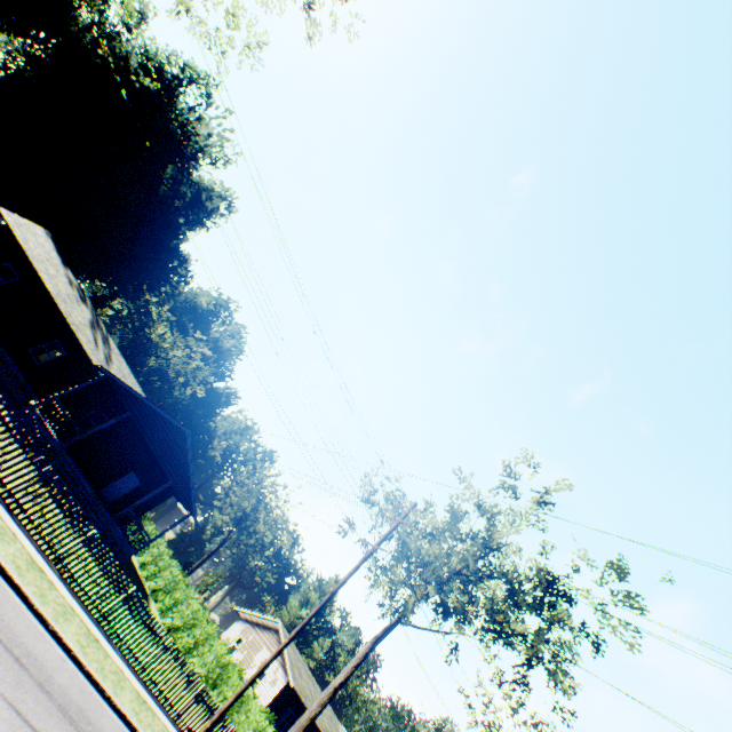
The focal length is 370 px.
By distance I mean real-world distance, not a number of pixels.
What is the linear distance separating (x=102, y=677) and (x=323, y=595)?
7900 centimetres

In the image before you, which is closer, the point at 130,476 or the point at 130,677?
the point at 130,677

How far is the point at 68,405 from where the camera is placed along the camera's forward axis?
23.6m

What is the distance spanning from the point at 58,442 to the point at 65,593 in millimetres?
11998

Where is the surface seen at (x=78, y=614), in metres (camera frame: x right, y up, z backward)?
(-8.10, -7.01, -10.31)

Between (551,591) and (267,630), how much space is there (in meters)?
27.3

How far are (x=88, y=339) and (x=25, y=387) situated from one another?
436 centimetres

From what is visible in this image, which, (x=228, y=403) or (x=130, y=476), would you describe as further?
(x=228, y=403)

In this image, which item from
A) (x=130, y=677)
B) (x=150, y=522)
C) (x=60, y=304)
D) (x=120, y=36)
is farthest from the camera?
(x=120, y=36)

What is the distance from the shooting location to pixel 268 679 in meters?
30.5

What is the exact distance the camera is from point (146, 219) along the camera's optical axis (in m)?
41.4

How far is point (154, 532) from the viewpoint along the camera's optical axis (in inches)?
1391

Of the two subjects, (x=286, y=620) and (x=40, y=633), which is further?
(x=286, y=620)

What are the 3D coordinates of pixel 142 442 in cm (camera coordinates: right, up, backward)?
(-1543, -525, -2525)

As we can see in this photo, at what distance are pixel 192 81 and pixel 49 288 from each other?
148 ft

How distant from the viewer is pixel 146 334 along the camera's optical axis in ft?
195

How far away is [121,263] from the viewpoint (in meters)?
55.6

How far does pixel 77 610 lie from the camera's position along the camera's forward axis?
10477 mm

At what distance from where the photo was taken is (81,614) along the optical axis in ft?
34.8

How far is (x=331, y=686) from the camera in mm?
19797

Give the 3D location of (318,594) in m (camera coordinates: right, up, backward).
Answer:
(-9.65, -46.37, -74.38)

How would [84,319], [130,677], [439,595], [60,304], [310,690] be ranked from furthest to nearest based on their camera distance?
[310,690] → [439,595] → [84,319] → [60,304] → [130,677]

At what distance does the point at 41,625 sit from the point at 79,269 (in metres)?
71.8
